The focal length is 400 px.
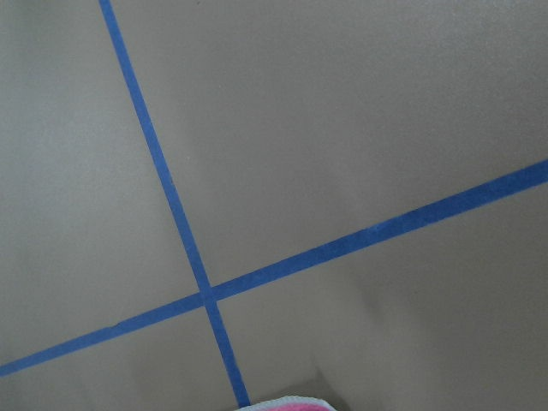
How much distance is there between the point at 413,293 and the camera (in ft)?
0.706

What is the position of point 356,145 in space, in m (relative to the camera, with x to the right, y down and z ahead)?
(0.047, -0.033, 0.226)

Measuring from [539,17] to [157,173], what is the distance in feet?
0.800

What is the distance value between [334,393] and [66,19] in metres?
0.348

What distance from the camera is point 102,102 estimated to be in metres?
0.310

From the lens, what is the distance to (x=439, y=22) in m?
0.206

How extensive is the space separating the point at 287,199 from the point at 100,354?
20.6cm

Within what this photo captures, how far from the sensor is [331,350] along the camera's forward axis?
0.772 feet

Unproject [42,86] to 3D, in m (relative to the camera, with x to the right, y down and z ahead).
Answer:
(-0.199, -0.101, 0.339)

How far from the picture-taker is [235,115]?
0.851ft

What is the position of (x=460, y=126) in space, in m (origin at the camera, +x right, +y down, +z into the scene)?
(0.096, -0.040, 0.203)

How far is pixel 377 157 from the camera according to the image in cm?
22.1

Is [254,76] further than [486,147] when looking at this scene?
Yes

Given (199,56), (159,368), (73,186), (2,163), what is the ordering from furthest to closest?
(2,163), (73,186), (159,368), (199,56)

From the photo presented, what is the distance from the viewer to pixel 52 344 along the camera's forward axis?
342mm

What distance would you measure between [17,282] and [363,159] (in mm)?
332

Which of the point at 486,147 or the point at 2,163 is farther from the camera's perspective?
the point at 2,163

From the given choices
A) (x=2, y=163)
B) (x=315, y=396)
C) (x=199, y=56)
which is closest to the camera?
(x=315, y=396)

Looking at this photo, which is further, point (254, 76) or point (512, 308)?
point (254, 76)

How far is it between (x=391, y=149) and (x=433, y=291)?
0.080 m

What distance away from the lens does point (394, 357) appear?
22.0cm

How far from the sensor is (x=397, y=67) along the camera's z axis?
216 millimetres

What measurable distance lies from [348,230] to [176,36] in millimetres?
180
